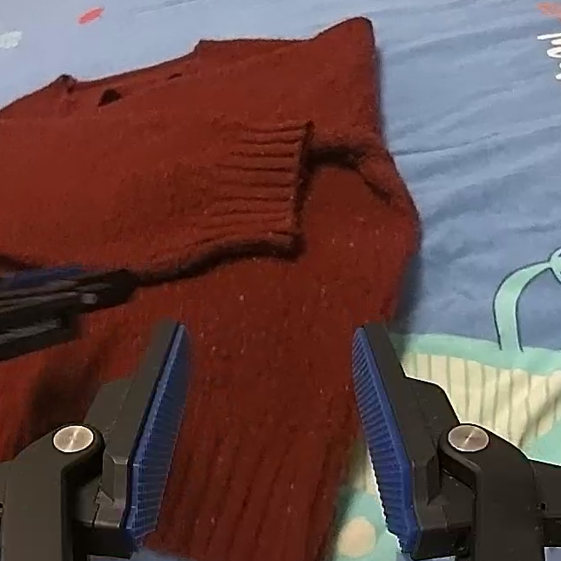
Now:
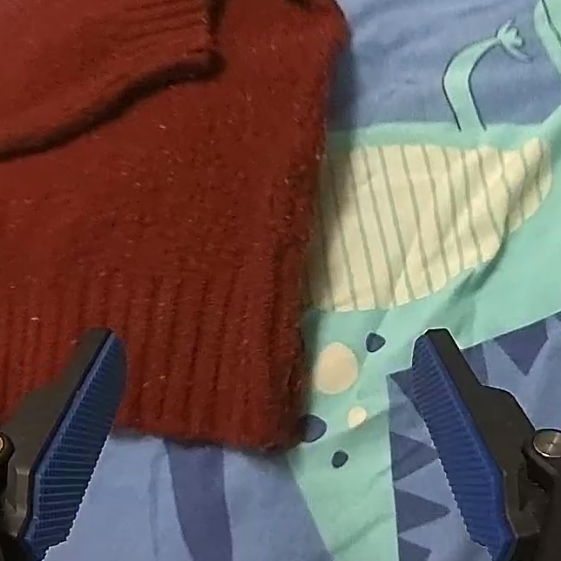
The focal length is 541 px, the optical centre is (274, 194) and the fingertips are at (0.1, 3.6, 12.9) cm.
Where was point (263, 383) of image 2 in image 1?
[299, 545]
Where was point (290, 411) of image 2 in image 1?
out of view
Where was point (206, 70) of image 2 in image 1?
[287, 251]
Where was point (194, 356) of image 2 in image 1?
[243, 508]
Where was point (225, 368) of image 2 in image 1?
[268, 524]
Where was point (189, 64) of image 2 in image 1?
[273, 243]
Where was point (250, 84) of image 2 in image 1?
[326, 277]
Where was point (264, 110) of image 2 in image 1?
[336, 305]
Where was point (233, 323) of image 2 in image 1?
[281, 490]
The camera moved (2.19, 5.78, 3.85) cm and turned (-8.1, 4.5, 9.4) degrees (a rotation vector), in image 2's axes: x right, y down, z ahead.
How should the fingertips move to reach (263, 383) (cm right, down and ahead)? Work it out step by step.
Same point in image 1: (299, 545)
Lens distortion: too large to triangulate
Estimated depth ≈ 19.8 cm
Right of the camera ≈ -0.4 cm
Down from the camera ≈ 7.2 cm
Offset = (right, down, depth) − fingertips = (-0.4, 7.2, 19.8) − (0.1, 3.6, 12.9) = (-0.5, 3.6, 6.9) cm
Between the fingers? no
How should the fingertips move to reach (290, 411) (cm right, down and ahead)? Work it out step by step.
Same point in image 1: out of view, so can't triangulate
Estimated depth ≈ 20.0 cm
Right of the camera ≈ 0.6 cm
Down from the camera ≈ 8.5 cm
Offset = (right, down, depth) − fingertips = (0.6, 8.5, 20.0) − (0.1, 3.6, 12.9) = (0.5, 4.9, 7.1) cm
Between the fingers? no
